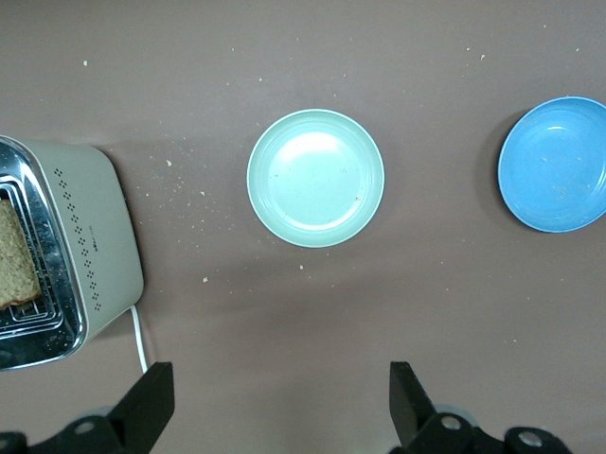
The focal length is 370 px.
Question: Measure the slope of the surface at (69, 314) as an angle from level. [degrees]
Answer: 16

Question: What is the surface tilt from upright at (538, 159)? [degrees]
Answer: 89

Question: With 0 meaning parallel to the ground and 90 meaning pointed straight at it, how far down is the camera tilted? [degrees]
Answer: 81

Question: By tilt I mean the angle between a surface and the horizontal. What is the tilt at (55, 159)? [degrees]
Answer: 89

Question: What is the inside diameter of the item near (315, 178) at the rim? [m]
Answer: 0.186

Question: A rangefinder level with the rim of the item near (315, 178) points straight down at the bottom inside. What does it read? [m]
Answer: 0.015

